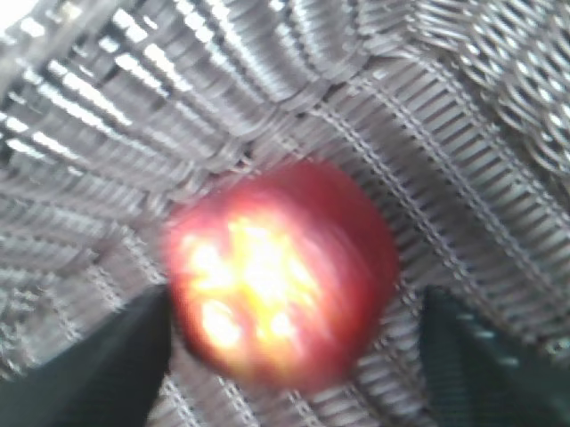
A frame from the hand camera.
How far apart are the jaw tips and the apple located at (281, 261)? Answer in a sentence.
The apple located at (281, 261) lies roughly 3 centimeters from the fingertips.

